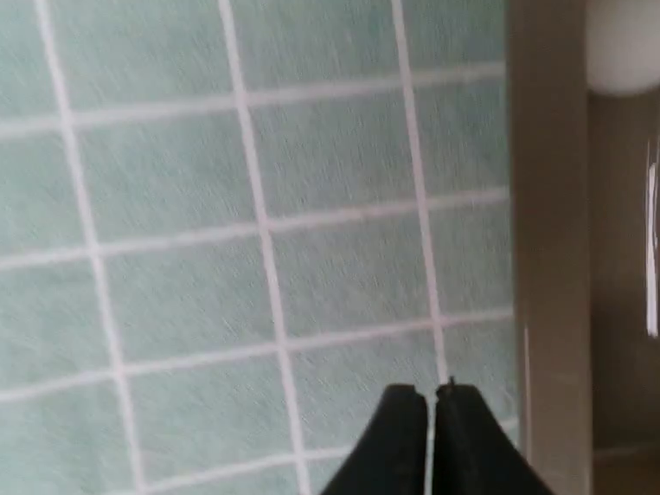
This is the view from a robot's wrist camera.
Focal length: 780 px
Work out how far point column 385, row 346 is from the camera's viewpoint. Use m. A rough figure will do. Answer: It's roughly 0.24 m from the lens.
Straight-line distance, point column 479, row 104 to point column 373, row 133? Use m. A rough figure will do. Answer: Close to 0.03 m.
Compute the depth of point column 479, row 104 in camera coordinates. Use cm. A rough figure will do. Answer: Approximately 23 cm.
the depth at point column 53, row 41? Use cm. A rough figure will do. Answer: It's roughly 22 cm from the lens.
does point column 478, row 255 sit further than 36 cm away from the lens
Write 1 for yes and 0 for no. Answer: 0
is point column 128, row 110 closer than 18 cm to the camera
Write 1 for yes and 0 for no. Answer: 0
